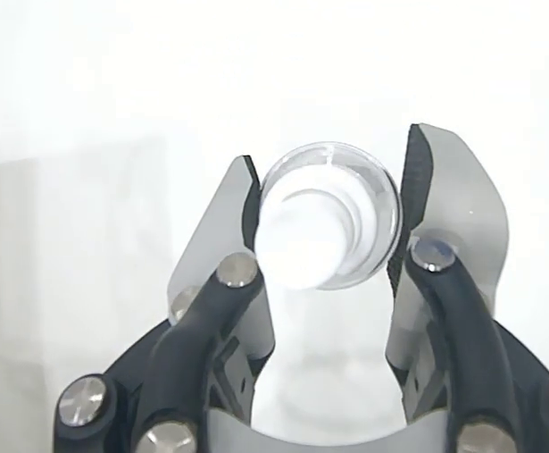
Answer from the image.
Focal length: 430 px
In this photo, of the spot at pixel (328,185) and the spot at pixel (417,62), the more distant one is the spot at pixel (417,62).
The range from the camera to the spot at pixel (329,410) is 0.228m.
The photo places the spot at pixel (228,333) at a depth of 0.086m.
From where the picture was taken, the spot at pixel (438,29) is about 0.188m away.
